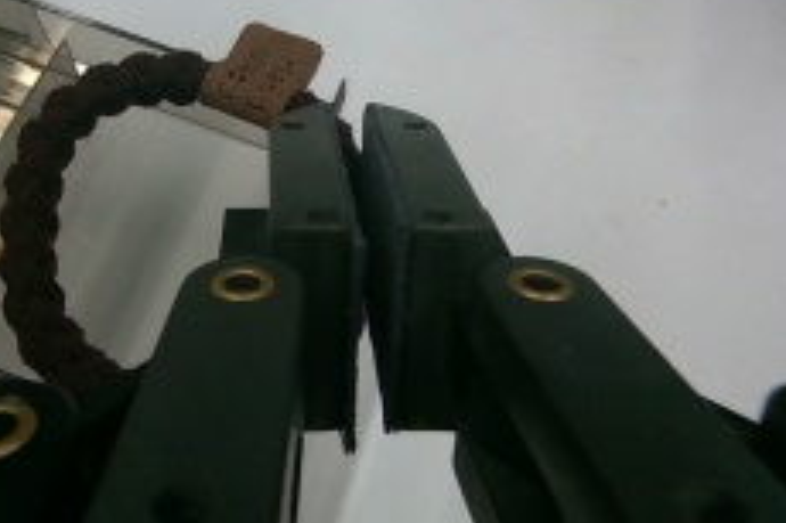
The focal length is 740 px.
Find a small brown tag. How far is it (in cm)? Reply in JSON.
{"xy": [261, 70], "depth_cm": 10.4}
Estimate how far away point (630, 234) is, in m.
0.201
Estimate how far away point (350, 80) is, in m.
0.227
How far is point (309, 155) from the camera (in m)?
0.095
